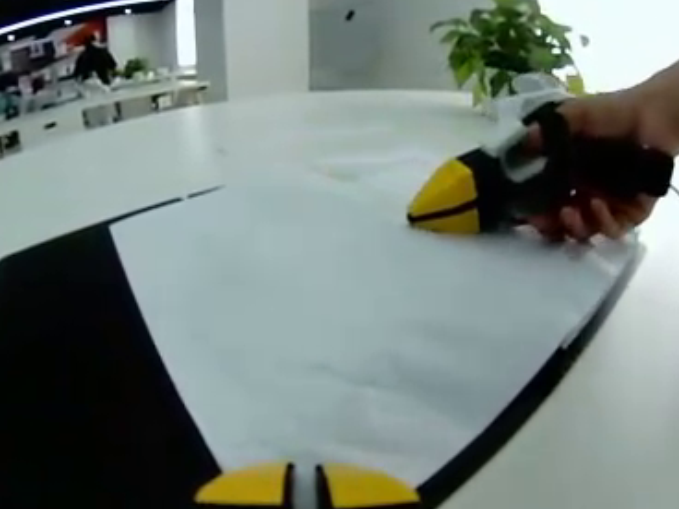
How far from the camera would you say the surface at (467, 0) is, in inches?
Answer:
Roughly 91.2 inches.
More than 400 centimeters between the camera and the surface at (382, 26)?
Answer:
no
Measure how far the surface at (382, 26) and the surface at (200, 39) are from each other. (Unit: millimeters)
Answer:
Approximately 1528 millimeters.
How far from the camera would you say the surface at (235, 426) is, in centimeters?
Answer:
13.0 centimeters from the camera.
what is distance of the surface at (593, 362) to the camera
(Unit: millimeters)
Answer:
Close to 165 millimeters.
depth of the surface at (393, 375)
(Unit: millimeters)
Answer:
Roughly 154 millimeters.
